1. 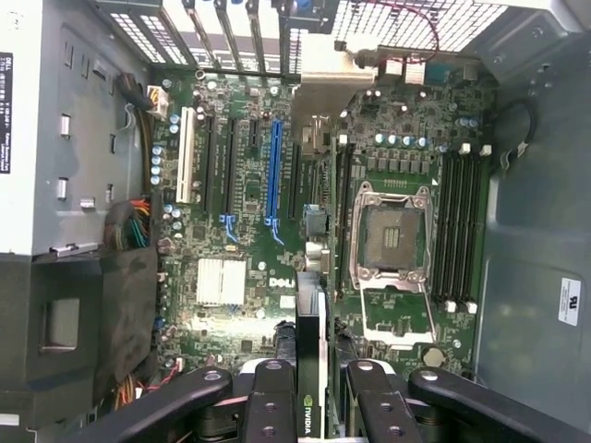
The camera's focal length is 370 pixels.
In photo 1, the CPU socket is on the right.
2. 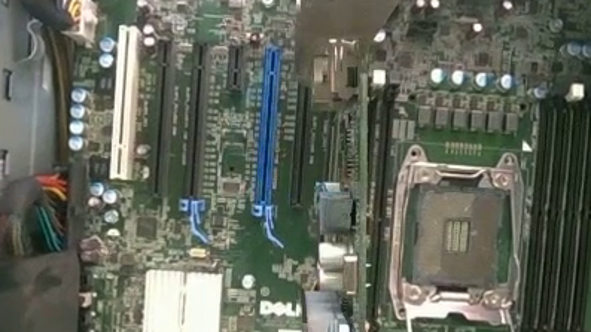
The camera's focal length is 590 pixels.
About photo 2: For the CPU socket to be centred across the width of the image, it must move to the left.
